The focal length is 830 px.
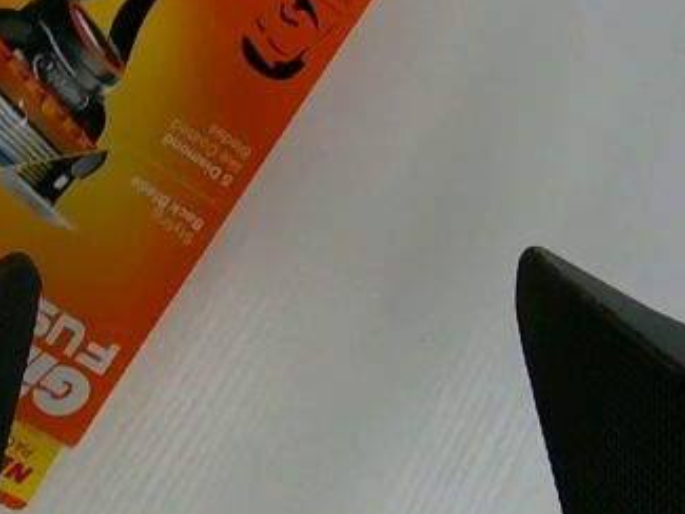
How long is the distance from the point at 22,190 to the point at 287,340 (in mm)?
96

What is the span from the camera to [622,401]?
0.107m

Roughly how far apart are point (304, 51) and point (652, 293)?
0.162 meters

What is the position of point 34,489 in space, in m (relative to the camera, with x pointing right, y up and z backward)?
(-0.085, -0.064, -0.230)

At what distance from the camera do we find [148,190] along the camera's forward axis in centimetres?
22.0

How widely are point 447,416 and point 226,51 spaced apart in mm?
145

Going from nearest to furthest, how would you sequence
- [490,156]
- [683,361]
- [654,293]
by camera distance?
[683,361], [490,156], [654,293]

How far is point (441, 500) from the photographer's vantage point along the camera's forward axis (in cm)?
29.3

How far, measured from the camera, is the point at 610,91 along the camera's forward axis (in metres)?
0.290

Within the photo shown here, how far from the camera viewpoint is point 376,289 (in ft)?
0.895

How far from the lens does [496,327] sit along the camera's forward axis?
29.0 cm

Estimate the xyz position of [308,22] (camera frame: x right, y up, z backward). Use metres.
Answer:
(-0.010, 0.066, -0.227)

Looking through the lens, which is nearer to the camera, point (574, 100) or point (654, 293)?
point (574, 100)

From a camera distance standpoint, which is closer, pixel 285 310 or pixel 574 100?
pixel 285 310

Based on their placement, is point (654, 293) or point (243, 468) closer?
point (243, 468)

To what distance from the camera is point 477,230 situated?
0.282 meters

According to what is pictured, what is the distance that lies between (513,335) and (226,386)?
100 millimetres

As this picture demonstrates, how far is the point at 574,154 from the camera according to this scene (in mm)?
289

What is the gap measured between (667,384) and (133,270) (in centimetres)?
15.7

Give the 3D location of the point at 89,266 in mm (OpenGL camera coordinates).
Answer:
(-68, -2, -219)

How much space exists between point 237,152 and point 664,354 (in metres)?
0.149

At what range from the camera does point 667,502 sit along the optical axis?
9.7 centimetres

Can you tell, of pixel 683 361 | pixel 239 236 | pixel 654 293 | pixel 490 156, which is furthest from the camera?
pixel 654 293
